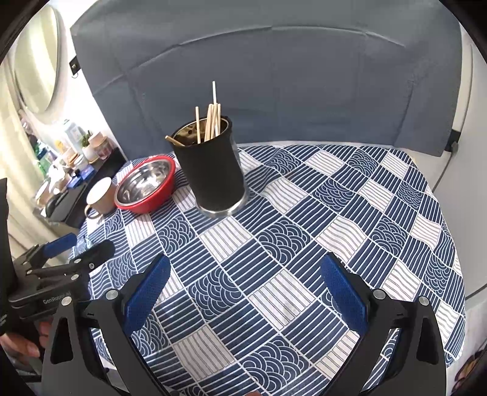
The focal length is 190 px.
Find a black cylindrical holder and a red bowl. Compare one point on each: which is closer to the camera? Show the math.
Black cylindrical holder: pixel (210, 167), depth ≈ 29.2 cm
Red bowl: pixel (148, 204), depth ≈ 37.2 cm
Comparison: 29.2 < 37.2
Answer: black cylindrical holder
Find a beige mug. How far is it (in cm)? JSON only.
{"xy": [100, 198], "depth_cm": 39.6}
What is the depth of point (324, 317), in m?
0.217
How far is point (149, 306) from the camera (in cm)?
8.1
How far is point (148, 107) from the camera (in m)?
0.453
